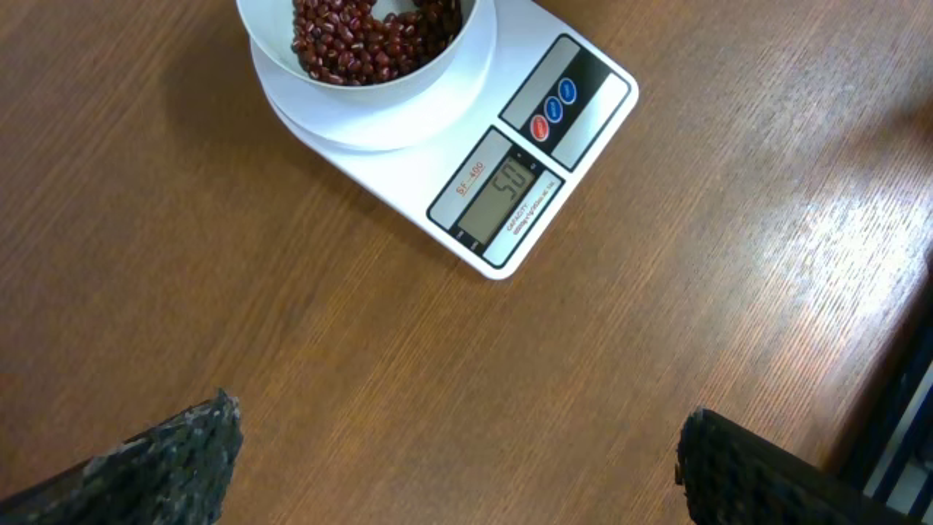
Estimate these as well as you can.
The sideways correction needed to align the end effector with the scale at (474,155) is 0.4 cm to the right.
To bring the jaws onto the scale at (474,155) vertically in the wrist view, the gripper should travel 0.6 cm up.
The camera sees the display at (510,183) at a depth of 28.3 cm.
